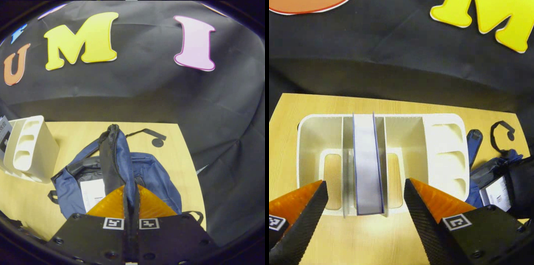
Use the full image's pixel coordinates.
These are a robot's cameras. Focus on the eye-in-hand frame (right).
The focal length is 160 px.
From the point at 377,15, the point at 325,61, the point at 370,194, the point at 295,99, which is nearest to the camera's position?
the point at 370,194

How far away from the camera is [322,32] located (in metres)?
0.259

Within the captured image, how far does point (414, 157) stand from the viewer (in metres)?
0.354

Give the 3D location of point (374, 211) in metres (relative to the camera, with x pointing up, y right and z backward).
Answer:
(-0.110, -0.026, -0.168)

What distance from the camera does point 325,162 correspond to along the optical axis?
374 millimetres

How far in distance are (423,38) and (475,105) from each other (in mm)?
365

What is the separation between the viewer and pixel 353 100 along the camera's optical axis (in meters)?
0.501

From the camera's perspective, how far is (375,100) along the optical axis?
52.0cm

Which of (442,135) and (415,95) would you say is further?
(415,95)

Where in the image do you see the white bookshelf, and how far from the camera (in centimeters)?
[445, 135], 30.6 centimeters

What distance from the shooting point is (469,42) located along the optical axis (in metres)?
0.309

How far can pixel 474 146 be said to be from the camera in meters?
0.493

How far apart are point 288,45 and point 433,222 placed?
0.465 meters

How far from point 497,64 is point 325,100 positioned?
0.567 meters

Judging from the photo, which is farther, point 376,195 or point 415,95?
point 415,95

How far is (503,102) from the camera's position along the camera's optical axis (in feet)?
1.782

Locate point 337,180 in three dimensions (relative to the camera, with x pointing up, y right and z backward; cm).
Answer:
(-14.3, -15.5, -36.2)

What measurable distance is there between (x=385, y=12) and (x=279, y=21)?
0.253 meters
